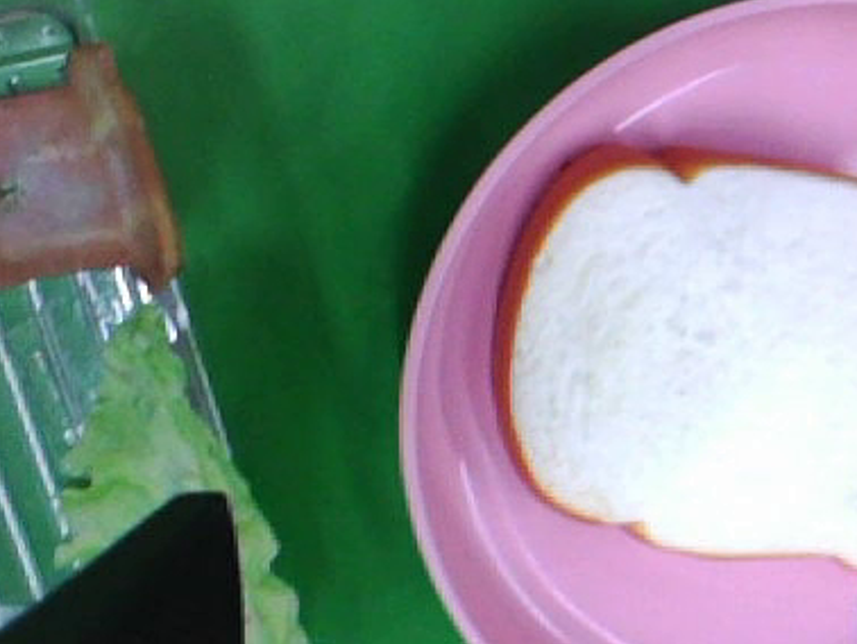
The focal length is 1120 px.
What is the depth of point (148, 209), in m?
0.260
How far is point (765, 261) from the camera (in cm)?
26.8
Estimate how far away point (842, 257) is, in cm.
27.1
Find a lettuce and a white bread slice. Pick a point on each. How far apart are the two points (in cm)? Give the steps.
Lettuce: at (148, 447), depth ≈ 26.5 cm
White bread slice: at (742, 343), depth ≈ 27.0 cm
Offset in the image plane ≈ 14.3 cm
Depth offset = 27.0 − 26.5 = 0.5 cm
Straight-line distance = √(offset in the image plane² + depth offset²) = √(14.3² + 0.5²) = 14.3 cm
